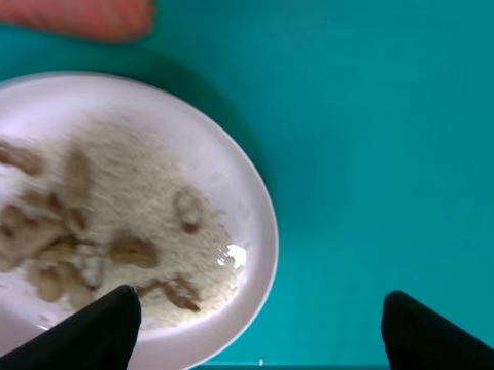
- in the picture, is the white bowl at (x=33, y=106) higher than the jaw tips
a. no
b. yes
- b. yes
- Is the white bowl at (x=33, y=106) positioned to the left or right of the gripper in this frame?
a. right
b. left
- b. left
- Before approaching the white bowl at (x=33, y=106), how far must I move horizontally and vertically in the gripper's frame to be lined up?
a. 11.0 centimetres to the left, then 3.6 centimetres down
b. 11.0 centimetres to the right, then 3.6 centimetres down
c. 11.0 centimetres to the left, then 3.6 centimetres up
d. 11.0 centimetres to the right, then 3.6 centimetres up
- c. 11.0 centimetres to the left, then 3.6 centimetres up
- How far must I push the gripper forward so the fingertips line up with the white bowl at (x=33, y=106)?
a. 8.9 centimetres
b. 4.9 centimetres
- a. 8.9 centimetres
